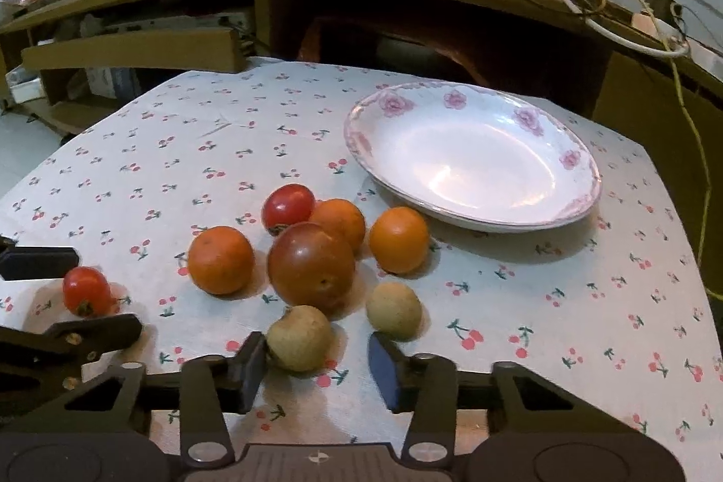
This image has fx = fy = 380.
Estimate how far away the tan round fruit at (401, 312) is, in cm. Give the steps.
Physical size ≈ 2.6 cm
Edges: (368, 297), (421, 321)
Size in the image = sqrt((421 - 368)^2 + (321 - 297)^2) = 58 px
Depth = focal length * physical size / size in the image = 380 * 2.6 / 58 = 17.0 cm
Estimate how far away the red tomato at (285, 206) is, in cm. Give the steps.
Physical size ≈ 3.2 cm
Edges: (261, 219), (312, 194)
Size in the image = sqrt((312 - 261)^2 + (219 - 194)^2) = 57 px
Depth = focal length * physical size / size in the image = 380 * 3.2 / 57 = 21.3 cm
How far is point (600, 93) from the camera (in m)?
0.293
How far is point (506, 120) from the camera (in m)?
0.275
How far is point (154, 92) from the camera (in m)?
0.378
